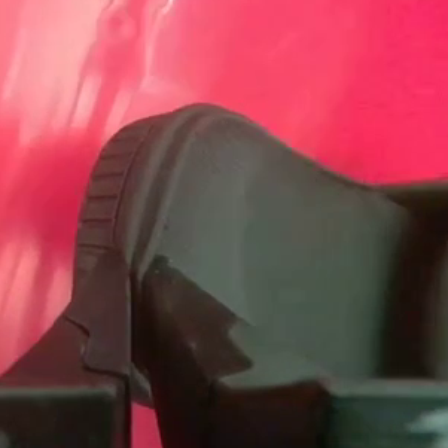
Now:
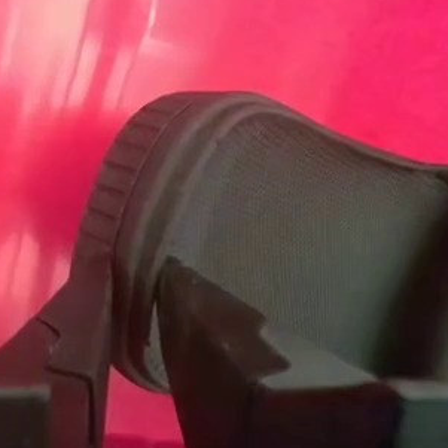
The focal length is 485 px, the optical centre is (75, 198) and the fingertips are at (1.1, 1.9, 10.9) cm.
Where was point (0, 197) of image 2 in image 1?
[0, 214]
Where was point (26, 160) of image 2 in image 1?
[24, 181]
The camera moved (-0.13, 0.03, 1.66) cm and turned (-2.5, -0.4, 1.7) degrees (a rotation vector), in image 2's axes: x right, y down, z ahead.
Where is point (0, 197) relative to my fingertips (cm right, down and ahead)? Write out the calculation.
Match in image 1: (0, 214)
Lens distortion: small
Corrected for the turn = (0, 214) rotated by (2.5, 0.4, -1.7) degrees = (4, 195)
Parallax in x = 4 - 0 = 4 px, too small to triangulate
Depth by eye ≈ 19.7 cm
Right of the camera = (x - centre x) × depth / focal length = (0 - 75) × 19.7 / 485 = -3.0 cm
Down from the camera = (y - centre y) × depth / focal length = (197 - 198) × 19.7 / 485 = 0.0 cm
From the fingertips = (right, down, depth) - fingertips = (-3.0, 0.0, 19.7) - (1.1, 1.9, 10.9) = (-4.1, -1.9, 8.8) cm
Between the fingers? no
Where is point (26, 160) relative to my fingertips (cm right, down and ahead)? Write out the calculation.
Match in image 1: (24, 181)
Lens distortion: small
Corrected for the turn = (24, 181) rotated by (2.5, 0.4, -1.7) degrees = (27, 161)
Parallax in x = 27 - 26 = 1 px, too small to triangulate
Depth by eye ≈ 19.8 cm
Right of the camera = (x - centre x) × depth / focal length = (26 - 75) × 19.8 / 485 = -2.0 cm
Down from the camera = (y - centre y) × depth / focal length = (160 - 198) × 19.8 / 485 = -1.6 cm
From the fingertips = (right, down, depth) - fingertips = (-2.0, -1.6, 19.8) - (1.1, 1.9, 10.9) = (-3.1, -3.5, 8.9) cm
Between the fingers? no
